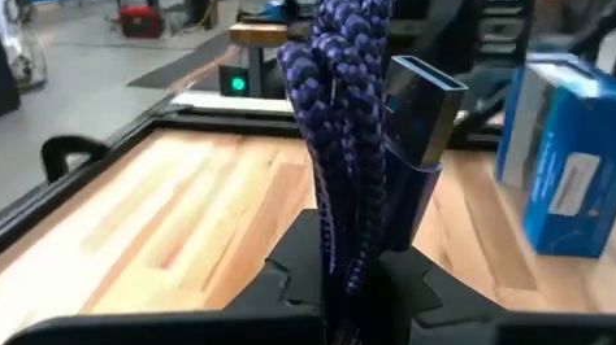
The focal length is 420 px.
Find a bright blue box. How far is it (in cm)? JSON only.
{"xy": [575, 164], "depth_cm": 38.9}
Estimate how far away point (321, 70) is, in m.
0.070
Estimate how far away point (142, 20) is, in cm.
488.5
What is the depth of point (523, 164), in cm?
52.1
